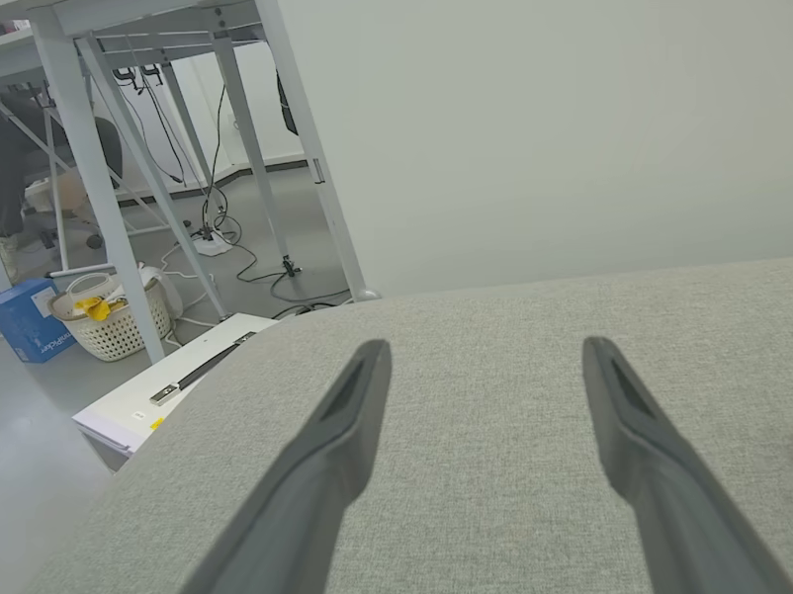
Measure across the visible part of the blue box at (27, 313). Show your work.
Physical size ≈ 20.9 cm
Edges: (14, 287), (50, 358)
Size in the image = √((50 - 14)² + (358 - 287)²) = 80 px
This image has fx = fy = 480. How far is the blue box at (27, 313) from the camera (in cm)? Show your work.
Depth = focal length × physical size / size in the image = 480 × 20.9 / 80 = 125.4 cm
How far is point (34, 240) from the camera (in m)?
2.184
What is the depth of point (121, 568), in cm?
24.9
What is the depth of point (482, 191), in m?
0.538
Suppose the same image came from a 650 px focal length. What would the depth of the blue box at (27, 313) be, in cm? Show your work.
Depth = focal length × physical size / size in the image = 650 × 20.9 / 80 = 169.8 cm
